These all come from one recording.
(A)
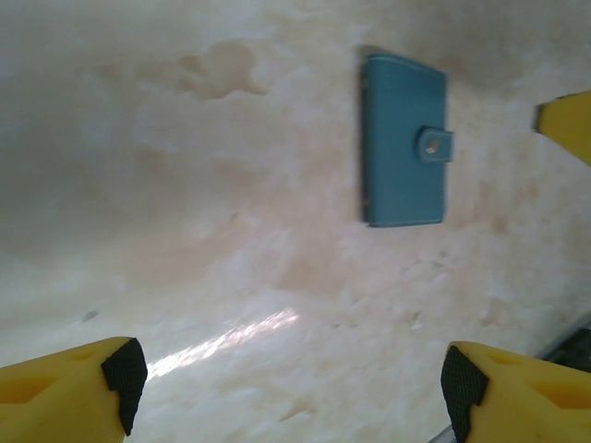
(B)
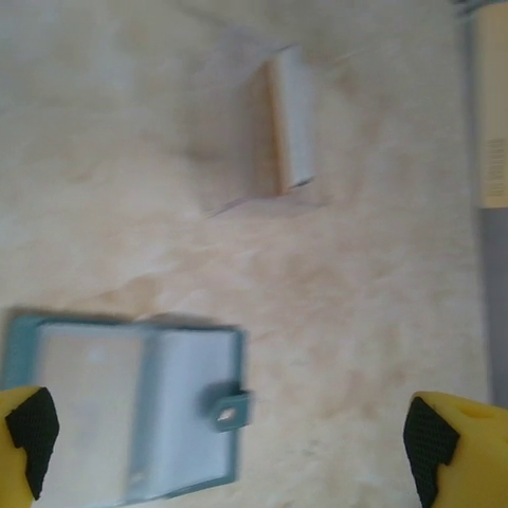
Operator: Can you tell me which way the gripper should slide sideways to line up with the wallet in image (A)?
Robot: Right.
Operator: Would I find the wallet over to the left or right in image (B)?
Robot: Left.
